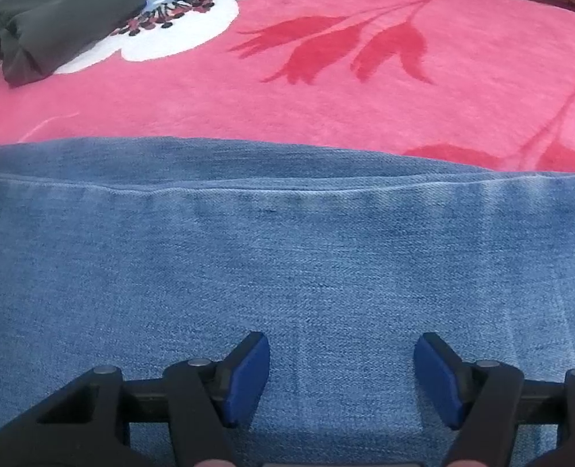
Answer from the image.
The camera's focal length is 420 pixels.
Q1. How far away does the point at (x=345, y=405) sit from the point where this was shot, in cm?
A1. Around 14.0 centimeters.

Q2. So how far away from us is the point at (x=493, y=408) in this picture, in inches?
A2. The camera is 2.7 inches from the point at (x=493, y=408).

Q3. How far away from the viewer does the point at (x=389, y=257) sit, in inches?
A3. Close to 6.5 inches.

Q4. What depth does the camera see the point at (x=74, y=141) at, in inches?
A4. 8.1 inches from the camera.

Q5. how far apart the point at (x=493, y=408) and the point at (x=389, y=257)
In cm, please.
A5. 10.0 centimeters or so.

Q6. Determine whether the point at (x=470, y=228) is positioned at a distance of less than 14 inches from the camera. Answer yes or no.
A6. Yes

